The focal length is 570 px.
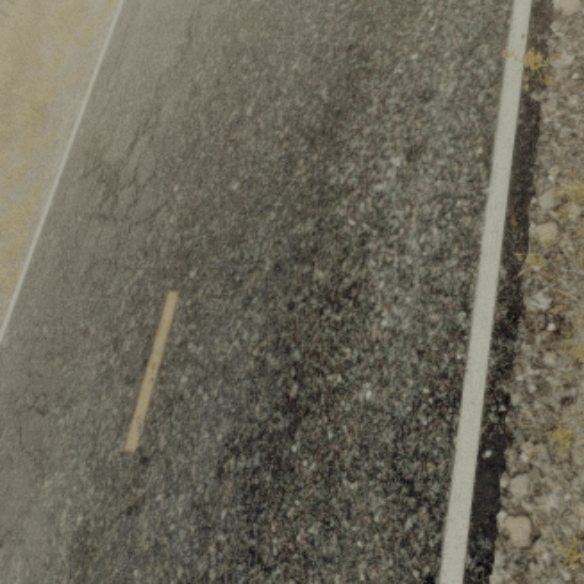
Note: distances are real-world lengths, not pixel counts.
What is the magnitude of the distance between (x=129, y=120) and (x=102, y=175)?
0.91m

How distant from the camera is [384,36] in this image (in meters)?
6.05

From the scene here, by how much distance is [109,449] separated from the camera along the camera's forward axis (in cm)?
663

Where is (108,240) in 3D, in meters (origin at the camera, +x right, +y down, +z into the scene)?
(-2.43, -0.73, 7.92)

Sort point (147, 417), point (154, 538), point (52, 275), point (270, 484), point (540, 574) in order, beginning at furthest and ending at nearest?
point (52, 275) > point (147, 417) > point (154, 538) > point (270, 484) > point (540, 574)

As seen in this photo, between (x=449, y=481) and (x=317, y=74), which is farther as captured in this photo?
(x=317, y=74)

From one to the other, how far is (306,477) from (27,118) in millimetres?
8702

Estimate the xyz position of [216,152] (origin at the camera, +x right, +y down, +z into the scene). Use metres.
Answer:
(-0.90, -1.74, 7.07)

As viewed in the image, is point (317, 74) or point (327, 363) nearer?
point (327, 363)

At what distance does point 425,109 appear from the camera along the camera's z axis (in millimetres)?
5474

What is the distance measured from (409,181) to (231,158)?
8.11ft

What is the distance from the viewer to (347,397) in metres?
5.09

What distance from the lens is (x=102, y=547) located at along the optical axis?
20.5 ft

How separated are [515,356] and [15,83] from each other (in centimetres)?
1118

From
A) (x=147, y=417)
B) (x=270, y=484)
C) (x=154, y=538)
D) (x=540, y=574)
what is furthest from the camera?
(x=147, y=417)

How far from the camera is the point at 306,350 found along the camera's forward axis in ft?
18.0

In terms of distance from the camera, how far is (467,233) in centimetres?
488

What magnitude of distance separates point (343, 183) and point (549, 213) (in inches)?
81.1

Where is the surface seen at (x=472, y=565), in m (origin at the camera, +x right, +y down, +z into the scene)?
(1.33, 1.98, 4.20)

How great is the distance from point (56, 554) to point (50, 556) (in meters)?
0.09

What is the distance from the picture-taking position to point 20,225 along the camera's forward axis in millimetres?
9959

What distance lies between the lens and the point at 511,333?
4525 millimetres

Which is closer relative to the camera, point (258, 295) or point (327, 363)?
point (327, 363)
